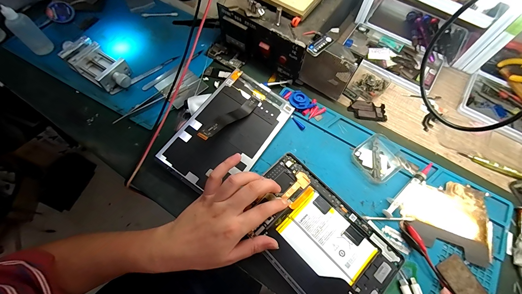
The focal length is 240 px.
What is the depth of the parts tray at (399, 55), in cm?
45.9
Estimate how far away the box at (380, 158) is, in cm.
36.6
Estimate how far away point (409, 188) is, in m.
0.339
